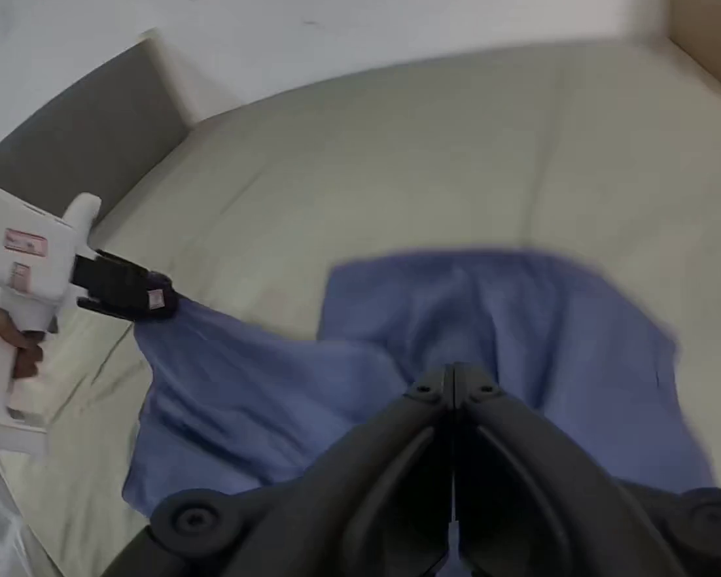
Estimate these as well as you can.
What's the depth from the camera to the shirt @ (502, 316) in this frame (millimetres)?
Roughly 295 millimetres
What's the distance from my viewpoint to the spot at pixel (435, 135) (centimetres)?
Roughly 55.0 centimetres
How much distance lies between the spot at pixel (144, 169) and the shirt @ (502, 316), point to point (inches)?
Roughly 44.2 inches
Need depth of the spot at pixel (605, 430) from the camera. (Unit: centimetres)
Roughly 20.5 centimetres
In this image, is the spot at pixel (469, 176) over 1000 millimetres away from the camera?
No
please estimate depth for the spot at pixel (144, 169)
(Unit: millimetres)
Roughly 1002 millimetres
